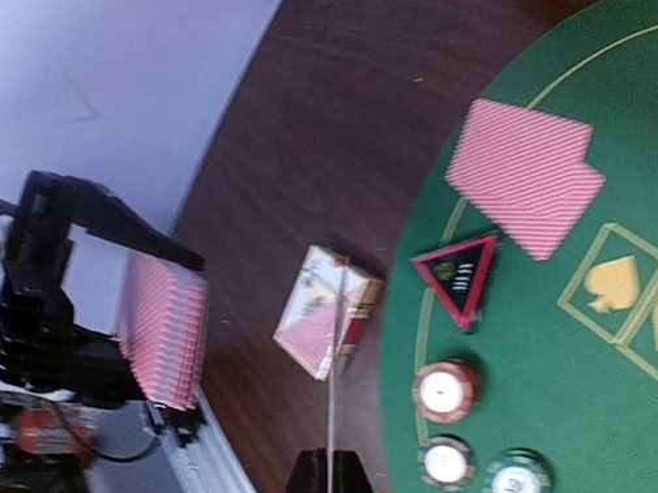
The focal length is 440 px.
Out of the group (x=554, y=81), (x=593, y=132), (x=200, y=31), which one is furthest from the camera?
(x=200, y=31)

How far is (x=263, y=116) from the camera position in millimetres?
477

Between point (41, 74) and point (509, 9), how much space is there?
0.52m

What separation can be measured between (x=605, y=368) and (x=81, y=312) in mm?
737

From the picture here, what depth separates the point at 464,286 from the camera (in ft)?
0.89

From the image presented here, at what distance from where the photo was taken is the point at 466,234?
28.7cm

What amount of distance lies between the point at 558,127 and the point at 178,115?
0.48 metres

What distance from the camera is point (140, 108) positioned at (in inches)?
20.85

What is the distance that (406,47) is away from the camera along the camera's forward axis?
0.35m

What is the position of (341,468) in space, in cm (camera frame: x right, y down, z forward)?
(0.3, 4.5, 8.2)

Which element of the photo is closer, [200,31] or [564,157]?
[564,157]

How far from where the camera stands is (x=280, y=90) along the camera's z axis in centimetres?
46.3

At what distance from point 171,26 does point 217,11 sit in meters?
0.06

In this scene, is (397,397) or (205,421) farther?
(205,421)

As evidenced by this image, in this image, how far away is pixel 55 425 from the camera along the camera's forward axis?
2.391 ft

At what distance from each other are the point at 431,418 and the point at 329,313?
0.373ft

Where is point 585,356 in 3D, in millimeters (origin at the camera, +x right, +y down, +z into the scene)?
(147, 64, 220)

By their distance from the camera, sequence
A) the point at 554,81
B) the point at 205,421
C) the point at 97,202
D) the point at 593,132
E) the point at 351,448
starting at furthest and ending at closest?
the point at 205,421
the point at 351,448
the point at 554,81
the point at 593,132
the point at 97,202

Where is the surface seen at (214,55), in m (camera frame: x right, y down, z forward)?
(-0.150, -0.252, 0.534)

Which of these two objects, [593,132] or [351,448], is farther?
[351,448]

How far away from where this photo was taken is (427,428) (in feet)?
0.93

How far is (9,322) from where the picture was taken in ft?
0.36

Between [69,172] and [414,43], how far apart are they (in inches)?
18.64
